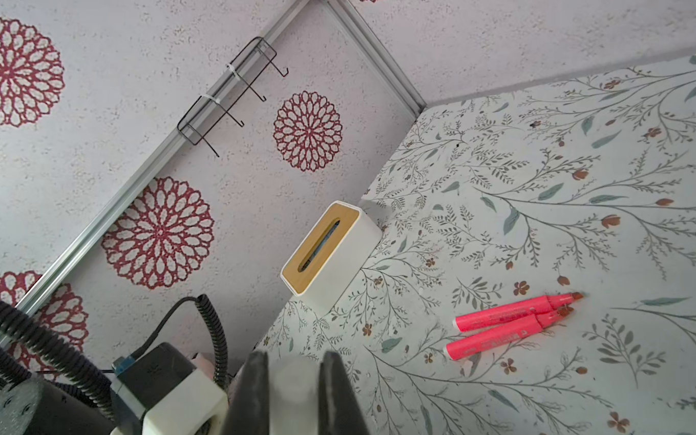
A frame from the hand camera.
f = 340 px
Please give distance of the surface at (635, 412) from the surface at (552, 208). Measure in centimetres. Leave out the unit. 20.3
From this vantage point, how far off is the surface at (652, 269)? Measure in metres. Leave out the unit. 0.345
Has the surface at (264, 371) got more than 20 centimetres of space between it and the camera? No
